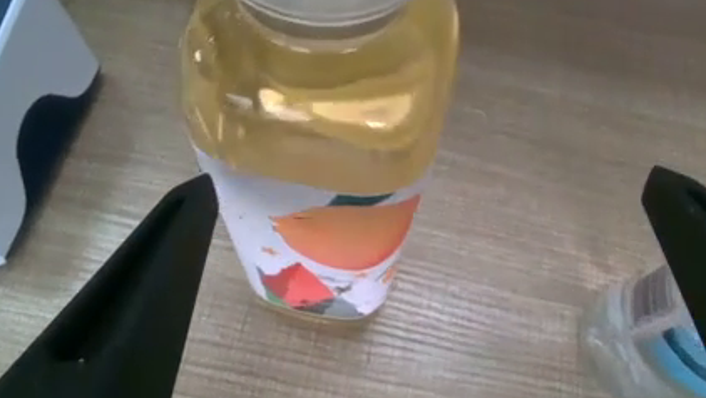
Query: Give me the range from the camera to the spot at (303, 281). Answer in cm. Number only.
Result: 18.4
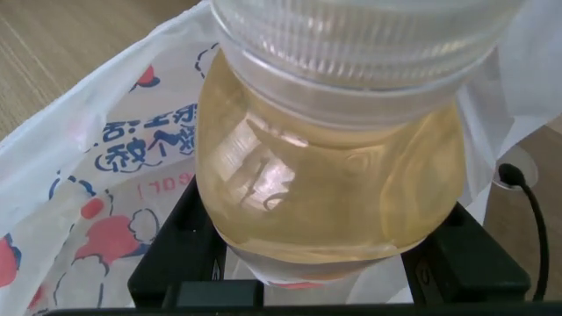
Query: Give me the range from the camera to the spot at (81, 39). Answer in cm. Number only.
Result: 29.3
